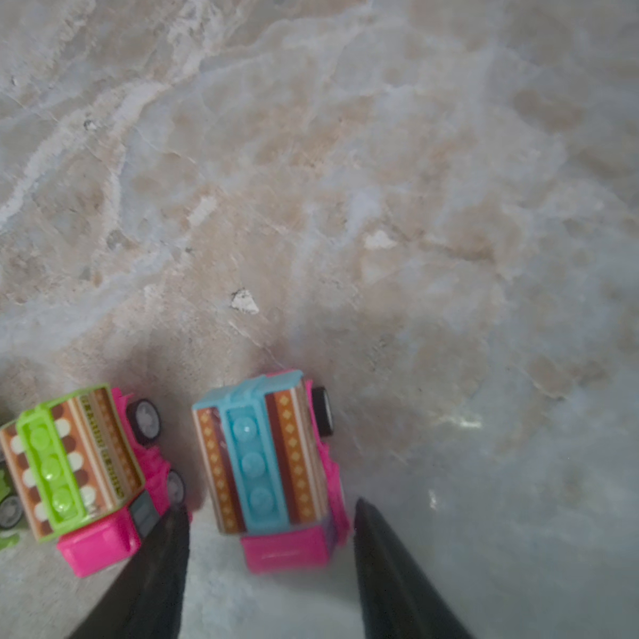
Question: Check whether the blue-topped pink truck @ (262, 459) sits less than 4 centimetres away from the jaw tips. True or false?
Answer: true

